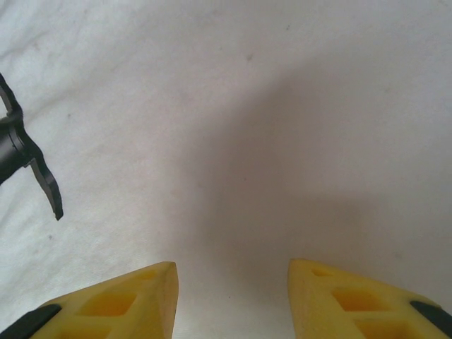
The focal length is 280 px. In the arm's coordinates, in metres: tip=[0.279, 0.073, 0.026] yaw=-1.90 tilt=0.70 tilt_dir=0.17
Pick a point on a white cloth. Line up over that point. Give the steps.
White cloth: pixel (231, 138)
Where the gripper would land: (249, 265)
Offset right in the image ≈ -0.006 m
Offset up in the image ≈ 0.052 m
Image right, in the arm's axes = (cos(yaw), sin(yaw)) = (cos(-1.90), sin(-1.90)) = (-0.323, -0.946)
Image up, in the arm's axes = (-sin(yaw), cos(yaw)) = (0.946, -0.323)
Move = offset right · image right + offset up · image up = -0.006 · (-0.323, -0.946) + 0.052 · (0.946, -0.323) = (0.051, -0.011) m
Target = tip + move = (0.279, 0.073) + (0.051, -0.011) = (0.330, 0.062) m
Length of the move = √(0.051² + (-0.011)²) = 0.052 m
Lined up before moving (within 0.02 m)? 0.052 ≥ 0.02, so no
